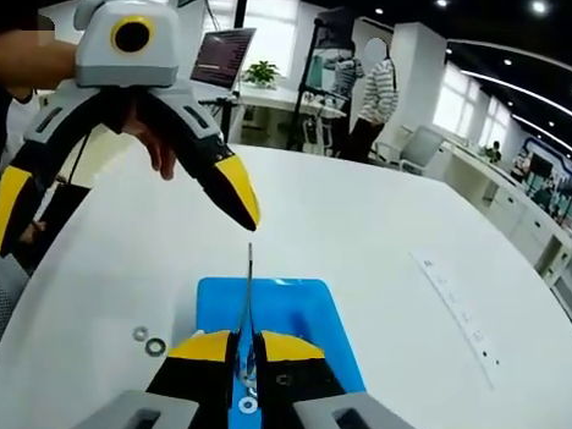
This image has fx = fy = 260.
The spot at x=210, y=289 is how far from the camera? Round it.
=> 22 cm
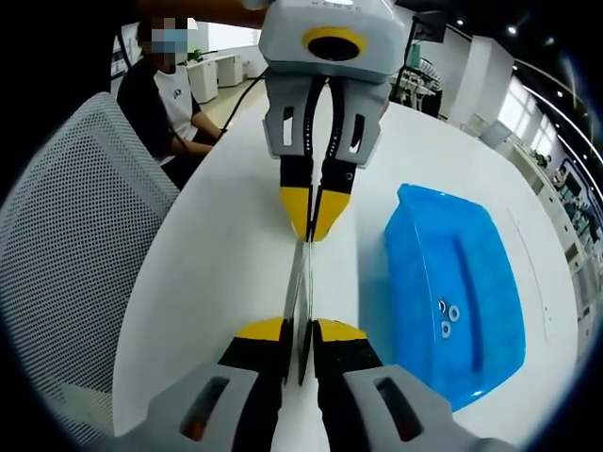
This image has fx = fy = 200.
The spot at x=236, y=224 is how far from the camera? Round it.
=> 17 cm
